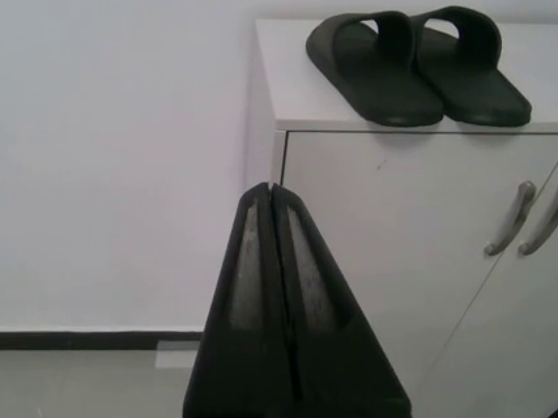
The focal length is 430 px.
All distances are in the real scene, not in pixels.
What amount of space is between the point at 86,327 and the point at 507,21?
35.48 inches

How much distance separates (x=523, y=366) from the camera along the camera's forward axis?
61.4 cm

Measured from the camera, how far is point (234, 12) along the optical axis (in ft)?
1.695

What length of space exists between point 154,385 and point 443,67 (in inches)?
31.45

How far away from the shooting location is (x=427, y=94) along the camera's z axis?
0.340 m

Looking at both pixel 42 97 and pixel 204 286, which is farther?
pixel 204 286

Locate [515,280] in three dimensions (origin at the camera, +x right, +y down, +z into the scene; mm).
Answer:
(251, 77, 480)

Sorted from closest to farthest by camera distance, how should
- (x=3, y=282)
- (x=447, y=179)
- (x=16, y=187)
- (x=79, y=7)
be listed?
1. (x=447, y=179)
2. (x=79, y=7)
3. (x=16, y=187)
4. (x=3, y=282)

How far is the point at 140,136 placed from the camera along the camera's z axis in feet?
1.957

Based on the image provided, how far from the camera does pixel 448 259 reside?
1.450 feet

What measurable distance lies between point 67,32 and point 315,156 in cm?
37.4

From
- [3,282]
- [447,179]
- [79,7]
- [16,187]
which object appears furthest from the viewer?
[3,282]

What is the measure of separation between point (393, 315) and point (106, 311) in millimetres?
597

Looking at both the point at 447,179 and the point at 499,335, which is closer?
the point at 447,179

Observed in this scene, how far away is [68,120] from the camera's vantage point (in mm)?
564

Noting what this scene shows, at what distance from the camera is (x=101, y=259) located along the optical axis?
741mm

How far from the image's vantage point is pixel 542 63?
0.463m

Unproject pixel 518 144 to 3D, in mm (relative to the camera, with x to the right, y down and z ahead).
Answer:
(188, -51, 358)

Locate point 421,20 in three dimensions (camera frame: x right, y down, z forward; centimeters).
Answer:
(12.1, -16.2, 38.1)

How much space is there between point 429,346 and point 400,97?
1.158 ft

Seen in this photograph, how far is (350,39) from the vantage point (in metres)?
0.409

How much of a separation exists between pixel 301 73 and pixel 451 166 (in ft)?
0.487

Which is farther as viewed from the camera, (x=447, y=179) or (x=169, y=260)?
(x=169, y=260)
